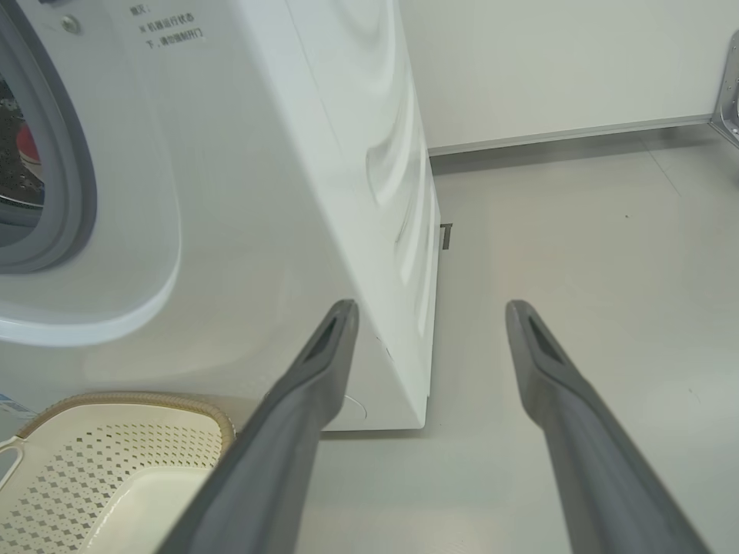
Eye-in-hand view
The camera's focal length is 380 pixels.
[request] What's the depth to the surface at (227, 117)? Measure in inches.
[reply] 8.0 inches
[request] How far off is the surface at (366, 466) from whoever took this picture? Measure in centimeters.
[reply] 40.9 centimeters
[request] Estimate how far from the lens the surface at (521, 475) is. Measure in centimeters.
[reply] 34.9 centimeters
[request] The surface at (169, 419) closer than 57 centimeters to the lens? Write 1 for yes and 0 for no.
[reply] 1
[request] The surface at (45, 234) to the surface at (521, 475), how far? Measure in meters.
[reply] 0.450 meters
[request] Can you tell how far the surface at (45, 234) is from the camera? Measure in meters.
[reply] 0.297 meters
